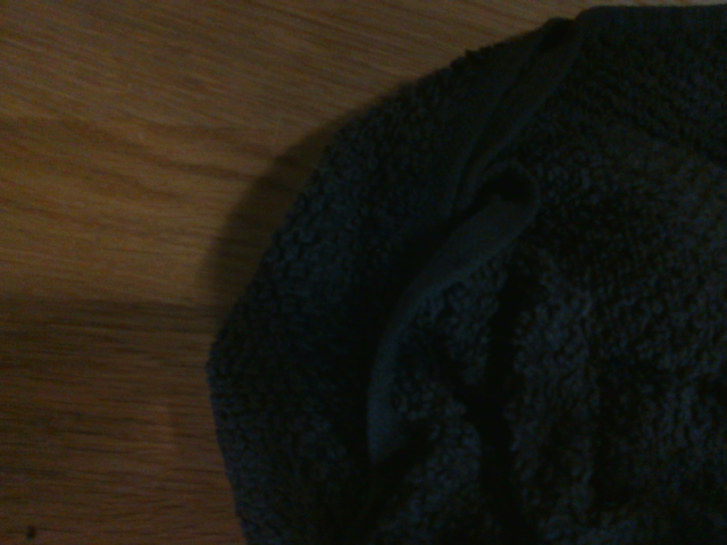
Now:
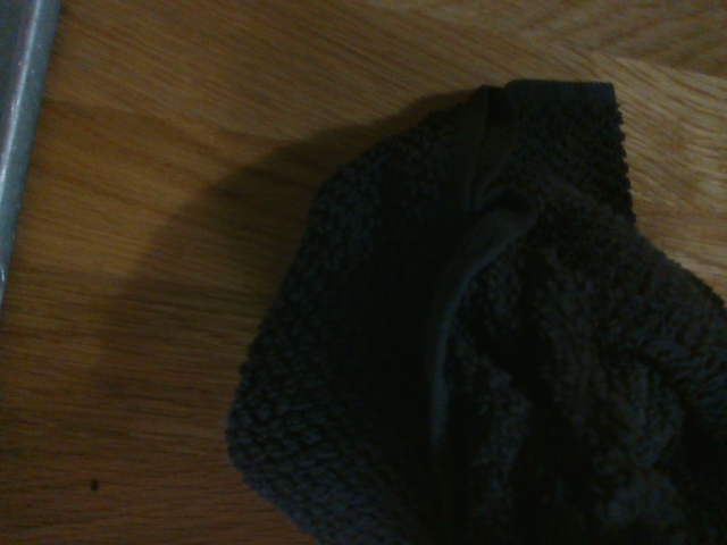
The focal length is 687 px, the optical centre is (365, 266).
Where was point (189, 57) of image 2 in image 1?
[114, 53]
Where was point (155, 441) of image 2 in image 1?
[93, 481]
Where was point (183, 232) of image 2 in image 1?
[115, 244]
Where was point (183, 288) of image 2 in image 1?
[117, 307]
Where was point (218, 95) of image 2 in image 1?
[147, 90]
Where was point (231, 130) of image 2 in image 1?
[162, 126]
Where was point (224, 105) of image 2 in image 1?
[154, 100]
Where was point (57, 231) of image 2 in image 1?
out of view
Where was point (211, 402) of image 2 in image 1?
[153, 435]
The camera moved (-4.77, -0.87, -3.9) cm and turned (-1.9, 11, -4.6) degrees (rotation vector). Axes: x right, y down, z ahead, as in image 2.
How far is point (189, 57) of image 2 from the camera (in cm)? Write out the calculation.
In image 1: (114, 53)
Lens distortion: small
With the camera's turn undone = (114, 53) rotated by (1.9, -11, 4.6) degrees = (-31, -21)
Shift in x = -31 - 189 = -220 px
Pixels from centre = -31 - 365 = -396 px
Depth = (focal length · move right - pixels from centre · move ahead) / shift = (687 · (-4.77) - (-396) · (-3.9)) / (-220) = (-3276.99 - 1544.4) / (-220) = -4821.39 / (-220) = 21.9 cm
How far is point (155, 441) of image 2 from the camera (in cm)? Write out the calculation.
In image 1: (93, 481)
Lens distortion: small
With the camera's turn undone = (93, 481) rotated by (1.9, -11, 4.6) degrees = (-88, 447)
Shift in x = -88 - 155 = -243 px
Pixels from centre = -88 - 365 = -453 px
Depth = (focal length · move right - pixels from centre · move ahead) / shift = (687 · (-4.77) - (-453) · (-3.9)) / (-243) = (-3276.99 - 1766.7) / (-243) = -5043.69 / (-243) = 20.8 cm
